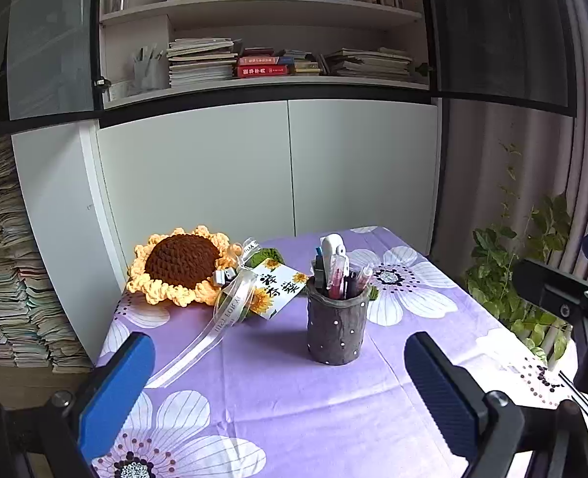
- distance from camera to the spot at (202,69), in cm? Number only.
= 68.5
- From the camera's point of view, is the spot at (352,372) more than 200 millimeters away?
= yes
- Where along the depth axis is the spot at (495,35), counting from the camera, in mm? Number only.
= 547
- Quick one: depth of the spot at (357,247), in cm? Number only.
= 61.2
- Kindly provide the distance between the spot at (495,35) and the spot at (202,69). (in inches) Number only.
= 32.4
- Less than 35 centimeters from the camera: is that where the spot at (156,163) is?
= no
